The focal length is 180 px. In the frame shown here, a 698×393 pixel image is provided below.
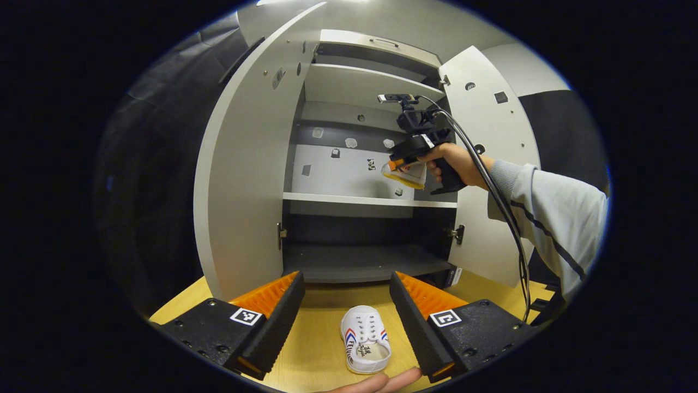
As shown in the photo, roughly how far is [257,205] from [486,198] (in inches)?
17.97

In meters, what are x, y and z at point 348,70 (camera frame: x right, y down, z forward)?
(0.001, -0.459, 0.414)

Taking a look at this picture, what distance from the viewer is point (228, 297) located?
99 mm

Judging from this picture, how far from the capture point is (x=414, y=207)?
66.4 cm

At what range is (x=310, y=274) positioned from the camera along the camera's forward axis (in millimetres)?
360

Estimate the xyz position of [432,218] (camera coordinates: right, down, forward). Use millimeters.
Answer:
(287, 82, 544)

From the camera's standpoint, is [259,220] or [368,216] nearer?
[259,220]

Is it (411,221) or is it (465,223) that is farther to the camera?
(411,221)

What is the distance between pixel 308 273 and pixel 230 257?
28.4 cm

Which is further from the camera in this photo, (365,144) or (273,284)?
(365,144)

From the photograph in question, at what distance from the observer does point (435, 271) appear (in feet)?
1.296

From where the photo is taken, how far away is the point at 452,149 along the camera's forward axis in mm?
255

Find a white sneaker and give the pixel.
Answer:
[365,346]

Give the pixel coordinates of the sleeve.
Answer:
(551, 213)

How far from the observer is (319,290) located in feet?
1.463

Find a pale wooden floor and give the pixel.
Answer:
(322,349)

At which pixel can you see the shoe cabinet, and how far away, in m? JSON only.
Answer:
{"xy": [371, 210], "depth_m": 0.632}

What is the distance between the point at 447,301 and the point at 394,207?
57.9 centimetres

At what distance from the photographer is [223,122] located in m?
0.091

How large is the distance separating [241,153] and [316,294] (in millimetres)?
462

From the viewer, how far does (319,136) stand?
0.615m
